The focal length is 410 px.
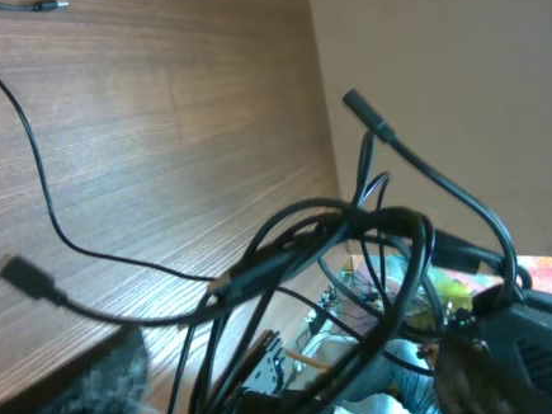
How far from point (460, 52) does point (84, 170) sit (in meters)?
0.683

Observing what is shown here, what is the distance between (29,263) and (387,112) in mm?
712

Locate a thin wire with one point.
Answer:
(39, 165)

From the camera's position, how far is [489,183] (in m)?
0.818

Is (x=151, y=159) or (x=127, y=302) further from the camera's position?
(x=151, y=159)

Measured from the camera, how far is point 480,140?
79.4cm

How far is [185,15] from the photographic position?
0.547 m

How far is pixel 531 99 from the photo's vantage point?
72.8 centimetres

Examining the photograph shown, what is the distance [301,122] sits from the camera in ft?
2.695

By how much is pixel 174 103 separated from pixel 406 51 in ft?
1.653

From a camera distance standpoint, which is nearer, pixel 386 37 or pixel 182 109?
pixel 182 109

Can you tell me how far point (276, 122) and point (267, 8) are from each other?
7.83 inches

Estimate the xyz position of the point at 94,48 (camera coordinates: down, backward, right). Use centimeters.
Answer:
(-16.4, -43.2, -18.7)

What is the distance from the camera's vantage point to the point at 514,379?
0.068m

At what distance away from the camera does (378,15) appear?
0.796 meters

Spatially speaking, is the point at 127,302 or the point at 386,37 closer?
the point at 127,302

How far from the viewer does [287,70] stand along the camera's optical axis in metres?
0.774

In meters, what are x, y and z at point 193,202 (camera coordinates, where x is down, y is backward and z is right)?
(-0.006, -0.554, -0.109)

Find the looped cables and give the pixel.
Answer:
[334,227]
